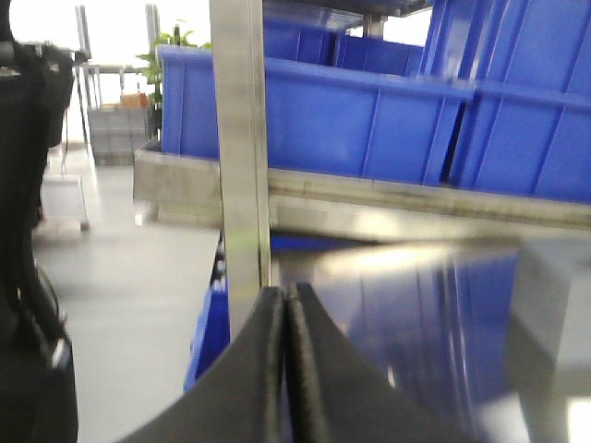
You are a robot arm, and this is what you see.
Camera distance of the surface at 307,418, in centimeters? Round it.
8 centimeters
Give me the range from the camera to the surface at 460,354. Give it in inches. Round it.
16 inches
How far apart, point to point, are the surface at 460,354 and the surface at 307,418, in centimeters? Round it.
37 centimeters
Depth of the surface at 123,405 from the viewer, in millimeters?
1450 millimeters
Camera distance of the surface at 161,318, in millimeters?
1928 millimeters
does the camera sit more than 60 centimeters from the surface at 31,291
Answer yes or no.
yes
